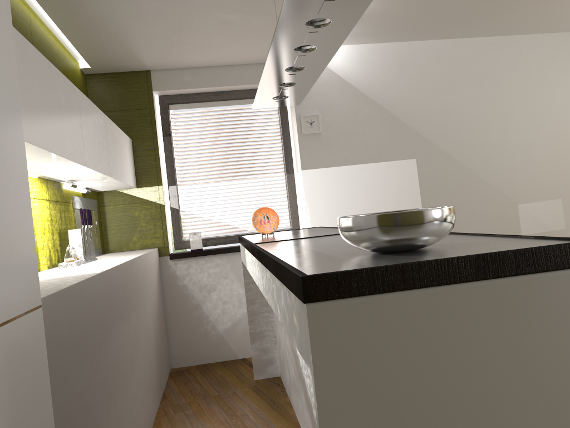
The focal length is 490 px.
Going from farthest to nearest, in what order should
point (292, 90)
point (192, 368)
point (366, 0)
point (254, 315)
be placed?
point (192, 368) > point (254, 315) > point (292, 90) > point (366, 0)

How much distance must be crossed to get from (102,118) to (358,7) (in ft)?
6.72

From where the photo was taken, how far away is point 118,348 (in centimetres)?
244

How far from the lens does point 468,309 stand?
39.8 inches

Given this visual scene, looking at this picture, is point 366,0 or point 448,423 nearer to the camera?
point 448,423

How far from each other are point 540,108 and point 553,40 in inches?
27.2

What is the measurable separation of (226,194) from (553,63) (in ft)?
11.2

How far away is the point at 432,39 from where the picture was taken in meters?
4.66

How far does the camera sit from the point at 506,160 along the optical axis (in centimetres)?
475

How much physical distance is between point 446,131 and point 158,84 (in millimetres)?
2704

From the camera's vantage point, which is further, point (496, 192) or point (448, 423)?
point (496, 192)

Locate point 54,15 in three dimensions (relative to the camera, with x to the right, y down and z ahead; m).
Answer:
(-1.46, -1.26, 3.13)

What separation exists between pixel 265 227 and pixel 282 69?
111 cm

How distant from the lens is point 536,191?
15.7 ft

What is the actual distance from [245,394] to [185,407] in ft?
1.40

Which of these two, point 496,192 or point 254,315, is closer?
point 254,315

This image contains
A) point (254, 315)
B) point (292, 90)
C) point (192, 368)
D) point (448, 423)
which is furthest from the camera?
point (192, 368)

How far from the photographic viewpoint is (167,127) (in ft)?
15.0

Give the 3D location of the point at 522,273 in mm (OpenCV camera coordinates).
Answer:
(493, 124, 1026)

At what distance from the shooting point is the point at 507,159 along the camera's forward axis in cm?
475

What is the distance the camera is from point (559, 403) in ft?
3.40

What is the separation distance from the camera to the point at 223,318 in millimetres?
4472

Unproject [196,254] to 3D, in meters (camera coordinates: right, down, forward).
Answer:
(-0.79, 0.36, 4.40)
